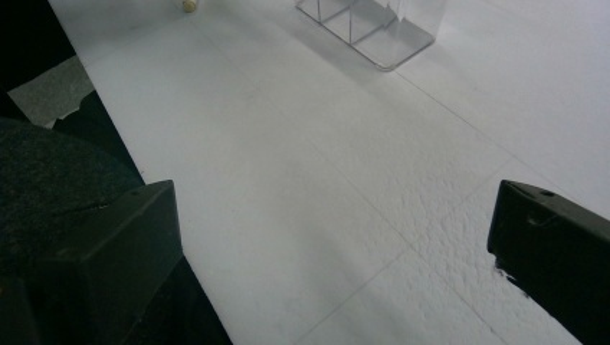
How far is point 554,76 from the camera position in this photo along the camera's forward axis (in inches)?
8.94

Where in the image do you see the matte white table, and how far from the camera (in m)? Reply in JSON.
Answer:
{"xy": [324, 194], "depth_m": 0.202}

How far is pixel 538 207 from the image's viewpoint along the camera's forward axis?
7.4 cm

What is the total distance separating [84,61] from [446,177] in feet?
1.09

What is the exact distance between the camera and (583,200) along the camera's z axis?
18.1 cm

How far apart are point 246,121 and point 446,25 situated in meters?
0.19

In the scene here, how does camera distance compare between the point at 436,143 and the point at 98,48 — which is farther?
the point at 98,48

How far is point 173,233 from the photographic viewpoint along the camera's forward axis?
0.08 meters

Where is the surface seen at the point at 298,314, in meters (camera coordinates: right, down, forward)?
(-0.003, 0.077, 0.169)

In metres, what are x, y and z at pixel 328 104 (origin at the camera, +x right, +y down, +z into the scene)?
(0.018, -0.051, 0.237)

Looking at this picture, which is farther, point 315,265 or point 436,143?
point 436,143

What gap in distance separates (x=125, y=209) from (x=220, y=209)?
0.14 metres

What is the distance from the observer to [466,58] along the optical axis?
245 mm

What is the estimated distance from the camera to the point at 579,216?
69 mm

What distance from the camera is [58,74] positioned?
1.06 m

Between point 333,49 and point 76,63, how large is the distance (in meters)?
1.18

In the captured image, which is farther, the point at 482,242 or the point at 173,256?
the point at 482,242

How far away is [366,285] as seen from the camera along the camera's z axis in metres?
0.17
